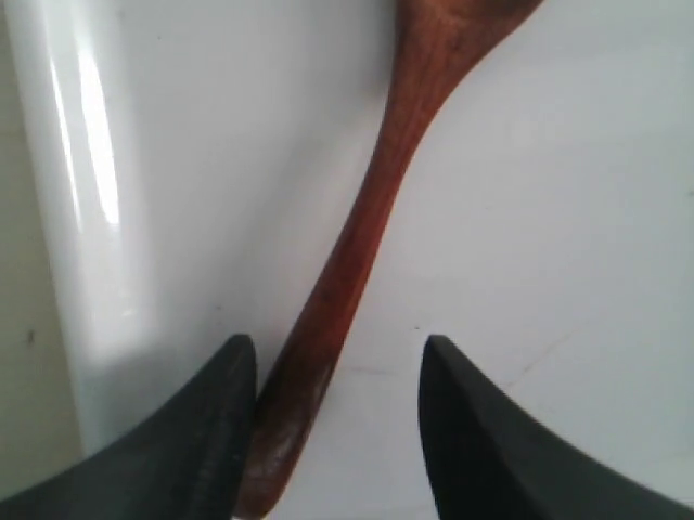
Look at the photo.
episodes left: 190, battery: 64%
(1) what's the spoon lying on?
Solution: a white tray-like surface
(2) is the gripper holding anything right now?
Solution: it doesn't look like it's gripping anything, its fingers are open with the end of the spoon's handle by the left one.
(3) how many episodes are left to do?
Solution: 190 episodes
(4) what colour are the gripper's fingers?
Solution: the gripper's fingers are black.
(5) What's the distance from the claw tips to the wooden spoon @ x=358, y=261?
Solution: 2.7 centimetres
